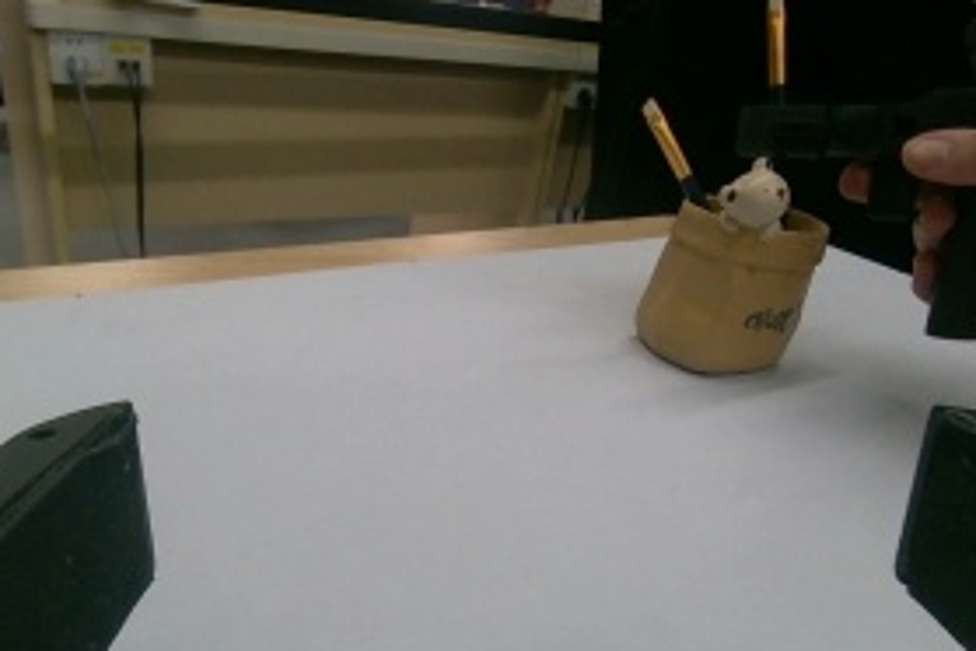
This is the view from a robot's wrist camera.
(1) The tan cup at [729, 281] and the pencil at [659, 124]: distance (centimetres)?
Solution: Roughly 8.7cm.
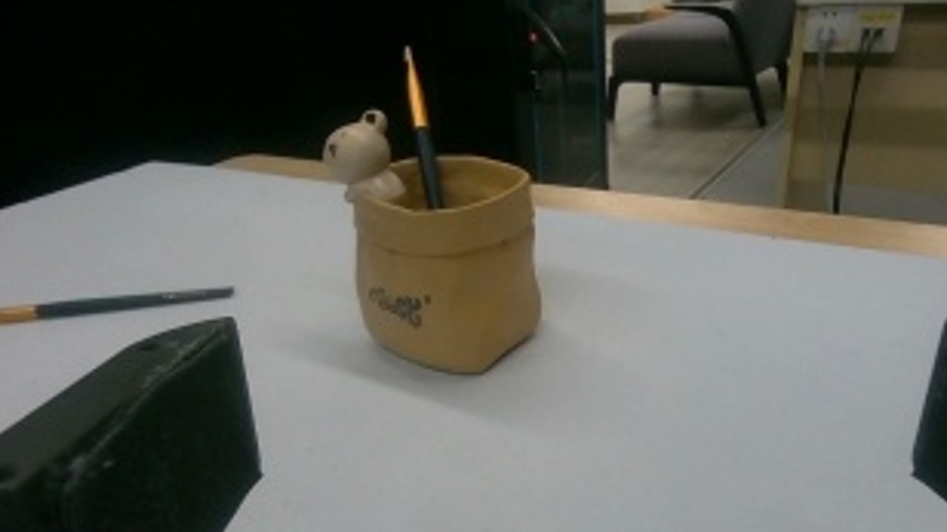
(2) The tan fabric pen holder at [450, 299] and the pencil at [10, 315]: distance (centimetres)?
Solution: Roughly 28.0cm.
